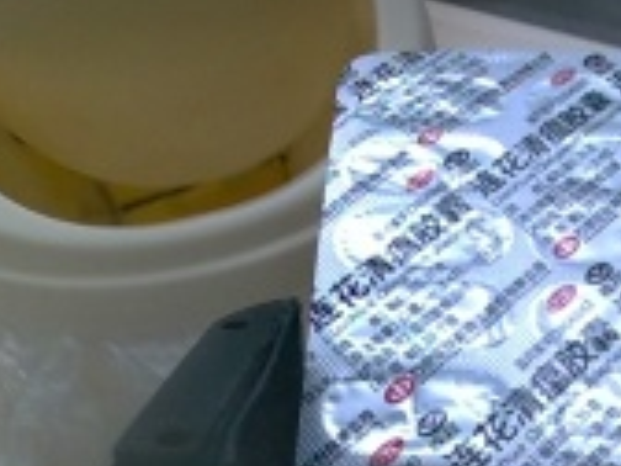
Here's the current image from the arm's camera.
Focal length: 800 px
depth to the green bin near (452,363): not found
bin (x, y): (120,86)
viewer distance to the blister pack near (526,323): 4 inches
